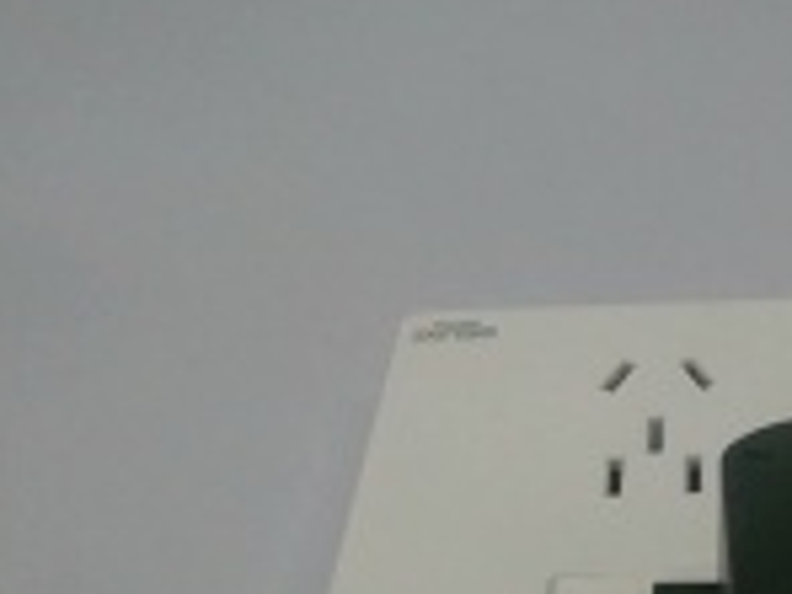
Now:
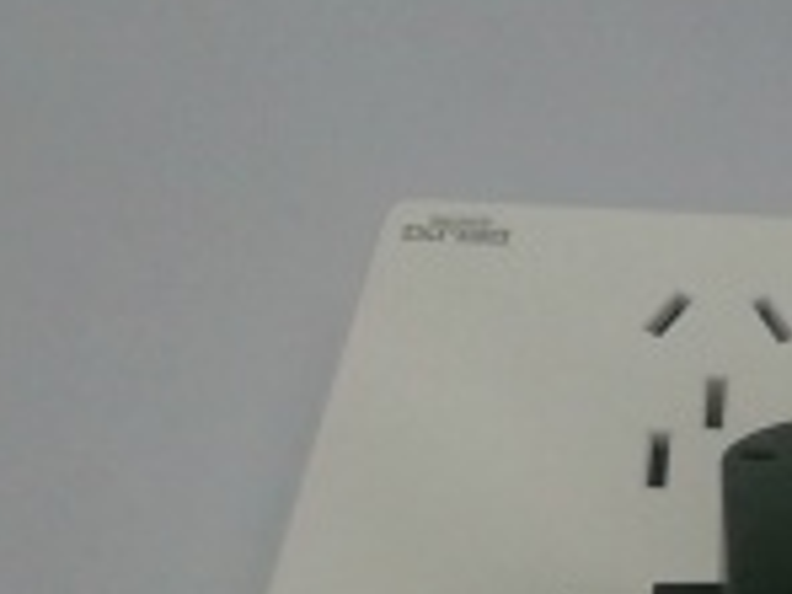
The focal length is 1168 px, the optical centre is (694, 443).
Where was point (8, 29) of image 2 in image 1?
[90, 223]
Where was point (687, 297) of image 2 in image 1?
[631, 363]
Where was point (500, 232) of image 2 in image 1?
[488, 330]
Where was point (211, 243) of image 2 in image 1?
[263, 368]
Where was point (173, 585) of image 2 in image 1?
out of view
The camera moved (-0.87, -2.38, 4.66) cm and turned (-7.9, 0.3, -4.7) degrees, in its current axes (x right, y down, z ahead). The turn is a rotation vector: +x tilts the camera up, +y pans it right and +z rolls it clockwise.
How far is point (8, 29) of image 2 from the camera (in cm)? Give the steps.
Same point in image 1: (90, 223)
Lens distortion: small
Without the rotation = (90, 223) rotated by (7.9, -0.3, 4.7) degrees = (86, -2)
Parallax in x = 86 - 8 = 78 px
Pixels from centre = 86 - 694 = -608 px
Depth = (focal length * move right - pixels from centre * move ahead) / parallax = (1168 * (-0.87) - (-608) * 4.66) / 78 = (-1016.16 - (-2833.28)) / 78 = 1817.12 / 78 = 23.3 cm
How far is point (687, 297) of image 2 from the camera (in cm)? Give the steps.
Same point in image 1: (631, 363)
Lens distortion: small
Without the rotation = (631, 363) rotated by (7.9, -0.3, 4.7) degrees = (637, 193)
Parallax in y = 193 - 297 = -104 px
Pixels from centre = 193 - 443 = -250 px
Depth = (focal length * move down - pixels from centre * move ahead) / parallax = (1168 * (-2.38) - (-250) * 4.66) / (-104) = (-2779.84 - (-1165)) / (-104) = -1614.84 / (-104) = 15.5 cm
